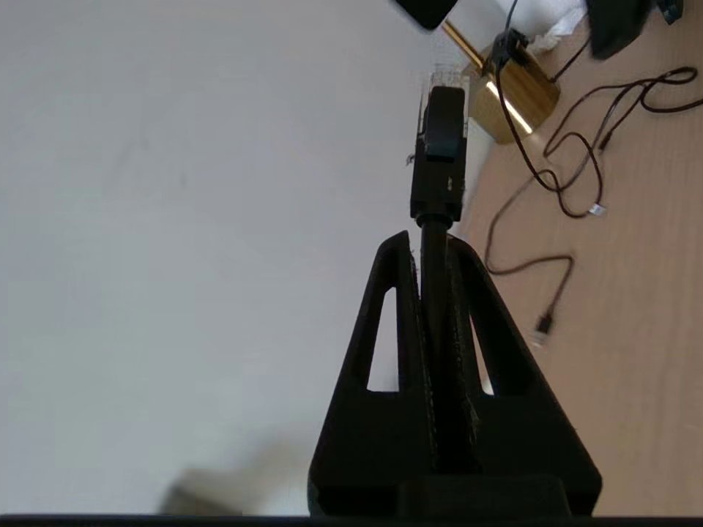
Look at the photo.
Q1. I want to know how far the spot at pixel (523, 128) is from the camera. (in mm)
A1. Maybe 691 millimetres.

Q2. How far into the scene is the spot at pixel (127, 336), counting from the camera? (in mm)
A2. The camera is 449 millimetres from the spot at pixel (127, 336).

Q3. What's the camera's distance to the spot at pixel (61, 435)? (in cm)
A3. The depth is 41.1 centimetres.

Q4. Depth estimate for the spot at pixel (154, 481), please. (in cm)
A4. 43.9 centimetres from the camera.

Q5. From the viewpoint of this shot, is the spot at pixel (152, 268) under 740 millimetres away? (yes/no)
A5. yes

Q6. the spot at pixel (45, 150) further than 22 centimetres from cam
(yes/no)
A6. yes

